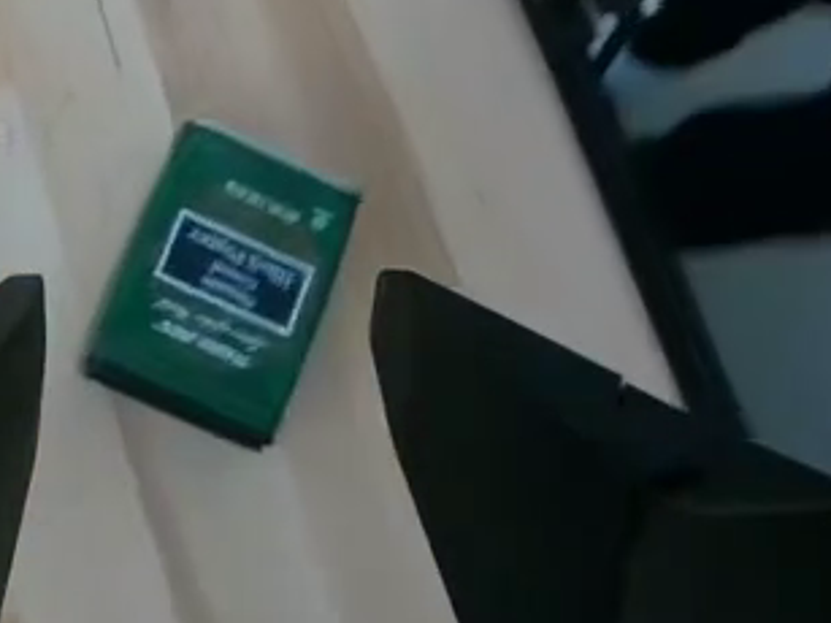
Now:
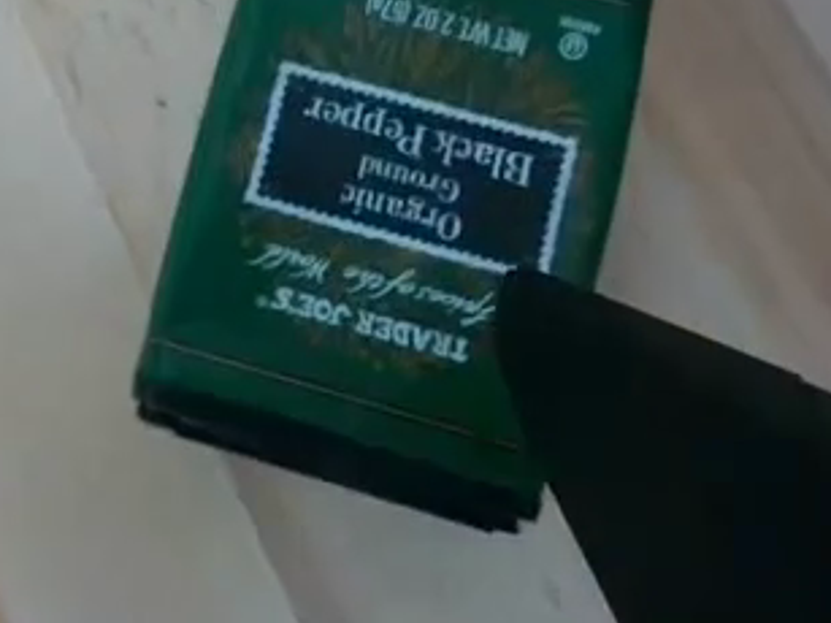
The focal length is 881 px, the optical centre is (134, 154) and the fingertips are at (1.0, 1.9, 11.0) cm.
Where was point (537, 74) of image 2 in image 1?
[300, 234]
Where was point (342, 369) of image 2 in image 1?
[188, 363]
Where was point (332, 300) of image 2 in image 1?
[189, 330]
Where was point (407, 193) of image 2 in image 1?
[232, 283]
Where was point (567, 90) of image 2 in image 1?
[312, 244]
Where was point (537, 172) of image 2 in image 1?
[293, 282]
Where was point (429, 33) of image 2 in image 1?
[253, 206]
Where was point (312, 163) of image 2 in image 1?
[189, 261]
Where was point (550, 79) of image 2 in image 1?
[305, 238]
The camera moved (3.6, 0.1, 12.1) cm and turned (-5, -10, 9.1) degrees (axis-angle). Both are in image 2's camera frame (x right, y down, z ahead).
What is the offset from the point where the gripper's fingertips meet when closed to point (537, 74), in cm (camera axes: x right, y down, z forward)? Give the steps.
Same point in image 1: (300, 234)
Lens distortion: too large to triangulate
Estimated depth ≈ 12.3 cm
Right of the camera = (x - centre x) * depth / focal length = (537 - 134) * 12.3 / 881 = 5.6 cm
Down from the camera = (y - centre y) * depth / focal length = (74 - 154) * 12.3 / 881 = -1.1 cm
Offset = (right, down, depth) - fingertips = (5.6, -1.1, 12.3) - (1.0, 1.9, 11.0) = (4.6, -3.0, 1.3) cm
Between the fingers? no
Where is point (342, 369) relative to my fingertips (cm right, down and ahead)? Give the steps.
Same point in image 1: (188, 363)
Lens distortion: small
Without the rotation = (188, 363) rotated by (5, 10, -9.1) degrees = (370, 265)
Shift in y = 265 - 369 = -104 px
Pixels from centre = 265 - 154 = 111 px
Depth = (focal length * move down - pixels from centre * move ahead) / shift = (881 * 0.1 - 111 * 12.1) / (-104) = (88.1 - 1343.1) / (-104) = -1255 / (-104) = 12.1 cm
Right of the camera = (x - centre x) * depth / focal length = (342 - 134) * 12.1 / 881 = 2.9 cm
Down from the camera = (y - centre y) * depth / focal length = (369 - 154) * 12.1 / 881 = 3.0 cm
Offset = (right, down, depth) - fingertips = (2.9, 3.0, 12.1) - (1.0, 1.9, 11.0) = (1.9, 1.1, 1.1) cm
Between the fingers? maybe
